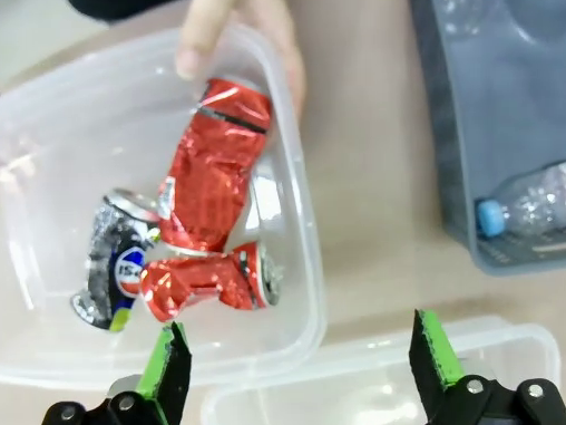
**Question:** At what distance from the camera does the short red can located at (205, 282) appear? Measure in millimeters.
**Answer:** 261

**Question:** If you stretched a string from the long red can located at (210, 163) straight to the short red can located at (205, 282), how long would it be? Measure in millimeters.
**Answer:** 78

**Question:** Please estimate how far point (555, 322) lies from point (555, 372). Measure in millimeters.
**Answer:** 110

**Question:** Find which of the long red can located at (210, 163) and point (413, 267) lies farther from the camera.
**Answer:** point (413, 267)

**Question:** Quick one: depth of point (347, 399)? Measure in millimeters.
**Answer:** 405

**Question:** Give me the direct distance from point (413, 267) to point (347, 399). Measure in millimeters.
**Answer:** 163

**Question:** camera to point (555, 322) distance pls
Measure in millimeters.
**Answer:** 366

**Question:** Range to point (61, 179)? Measure in millimeters.
**Answer:** 329

